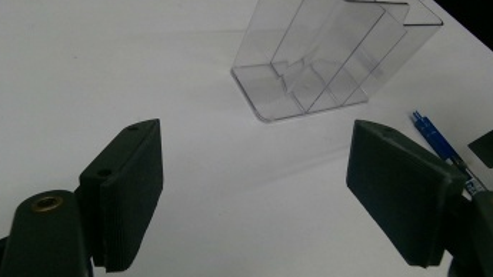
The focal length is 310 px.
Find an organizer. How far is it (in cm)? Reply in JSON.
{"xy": [330, 39], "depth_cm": 17.5}
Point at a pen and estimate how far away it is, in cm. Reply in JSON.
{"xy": [440, 146], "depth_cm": 27.4}
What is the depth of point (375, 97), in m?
0.300
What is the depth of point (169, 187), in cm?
17.8
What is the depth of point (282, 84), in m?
0.205
